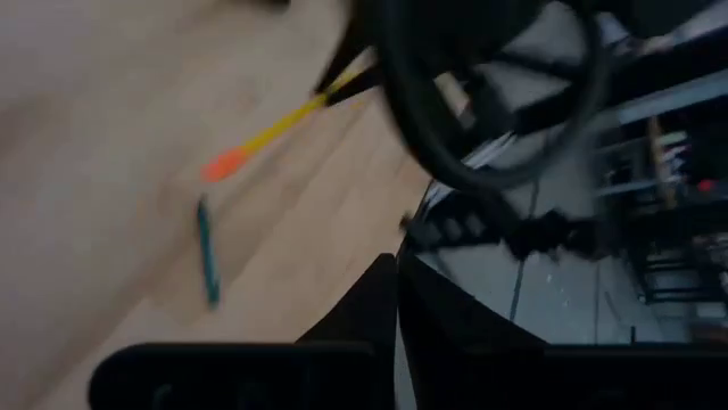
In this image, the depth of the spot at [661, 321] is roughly 409.9 cm.
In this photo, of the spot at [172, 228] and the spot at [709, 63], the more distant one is the spot at [709, 63].
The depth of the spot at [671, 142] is 343.8 cm.
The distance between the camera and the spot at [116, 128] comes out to 27.1 cm.
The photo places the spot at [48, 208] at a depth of 23.3 cm.
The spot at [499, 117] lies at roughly 23.5 cm from the camera.
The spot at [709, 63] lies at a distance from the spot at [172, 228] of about 53.4 cm.
